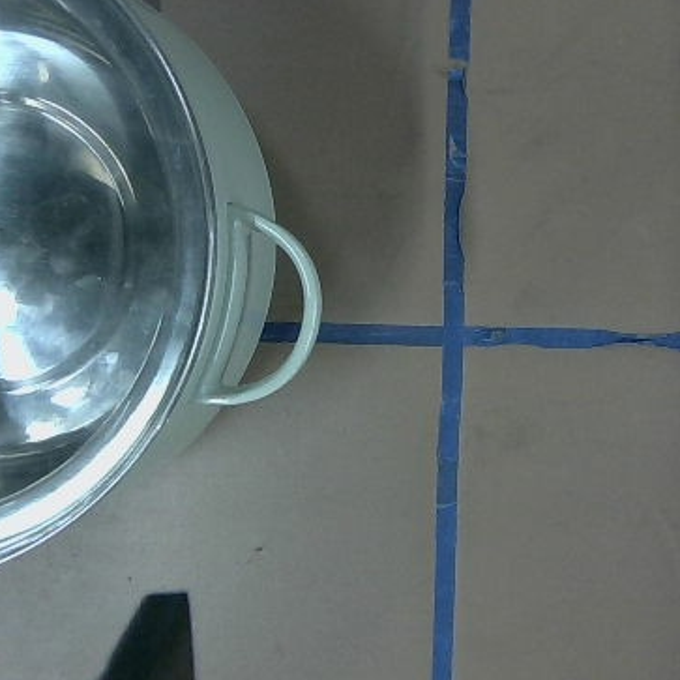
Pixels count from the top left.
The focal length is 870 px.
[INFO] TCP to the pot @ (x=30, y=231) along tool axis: 21.7 cm.
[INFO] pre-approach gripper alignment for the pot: Left by 16.5 cm and up by 6.5 cm.
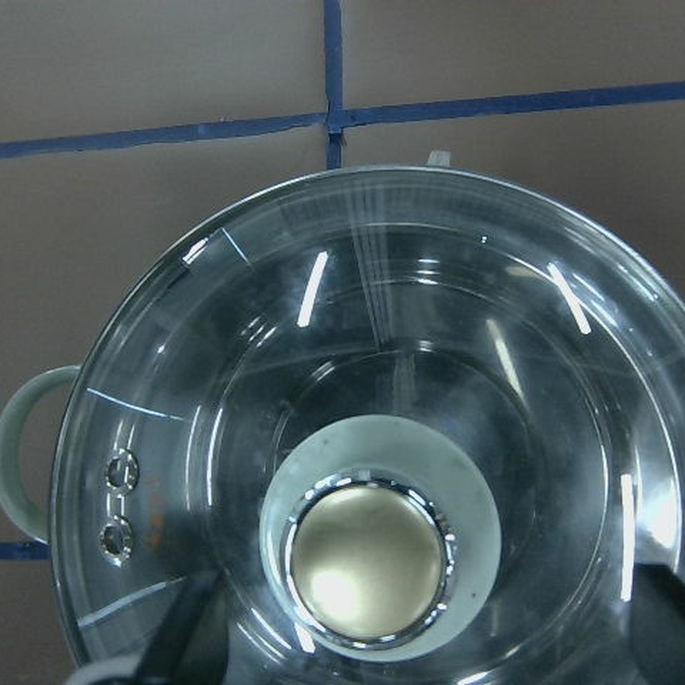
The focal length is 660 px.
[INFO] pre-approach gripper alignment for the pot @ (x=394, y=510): Left by 0.7 cm and up by 1.8 cm.
